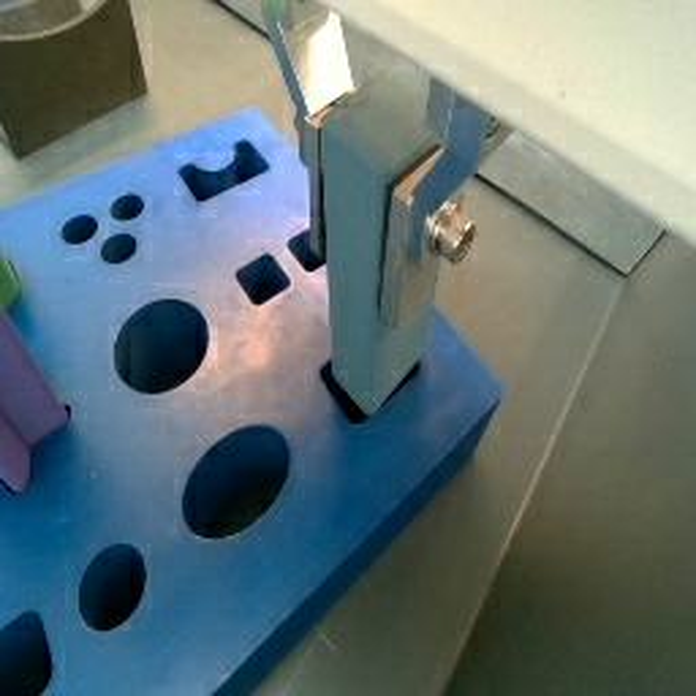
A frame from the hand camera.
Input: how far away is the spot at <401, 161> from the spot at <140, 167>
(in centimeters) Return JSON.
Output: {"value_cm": 20.9}
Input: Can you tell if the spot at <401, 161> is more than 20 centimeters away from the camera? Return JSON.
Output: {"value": false}
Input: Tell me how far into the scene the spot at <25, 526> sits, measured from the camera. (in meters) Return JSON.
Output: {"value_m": 0.159}
